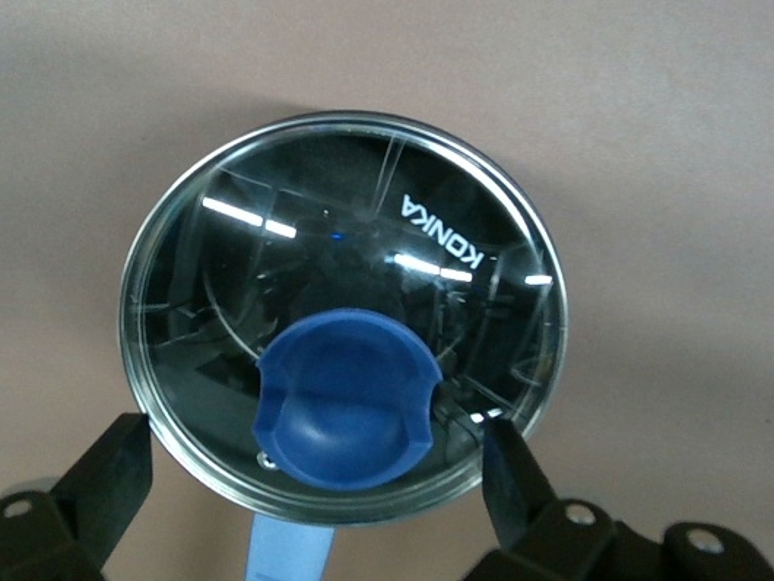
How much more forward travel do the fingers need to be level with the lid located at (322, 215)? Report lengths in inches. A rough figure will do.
The lid located at (322, 215) is 3 inches ahead.
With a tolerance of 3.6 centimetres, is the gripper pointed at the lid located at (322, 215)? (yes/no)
no
